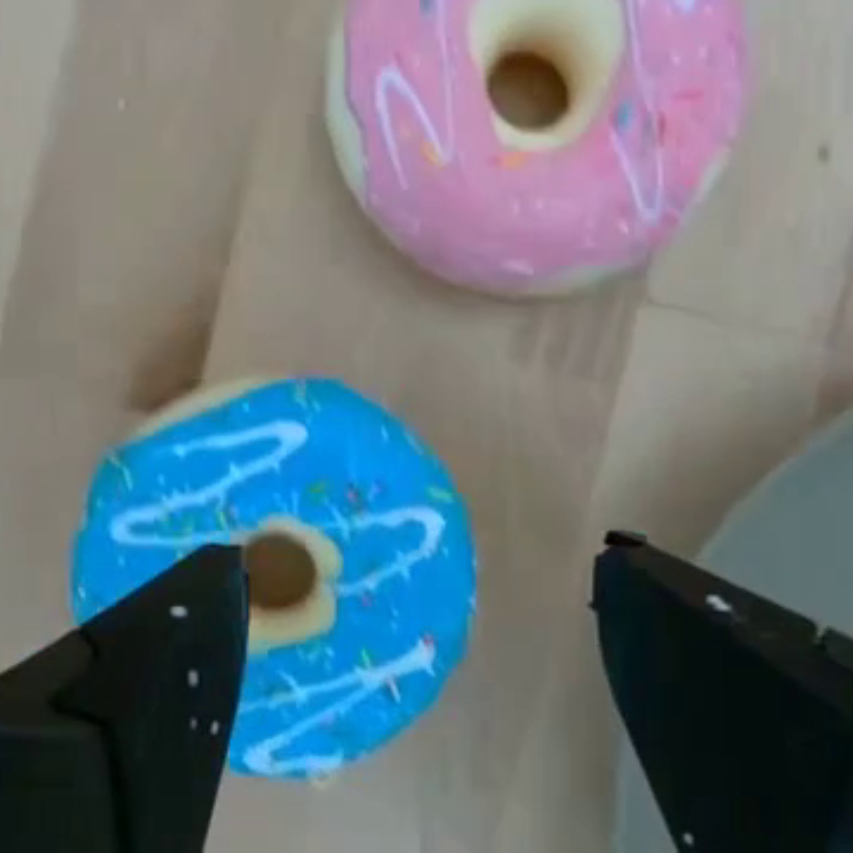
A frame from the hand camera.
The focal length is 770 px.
Which way should a wrist camera swing, left or right, to re-center its view from the blue donut near (299, 451) to the pink donut near (524, 212)?
Answer:
Right.
Would a hand coming straight in from the left edge of the frame pass the blue donut near (299, 451)'s horizontal position before reaching the pink donut near (524, 212)'s?
Answer:
Yes.
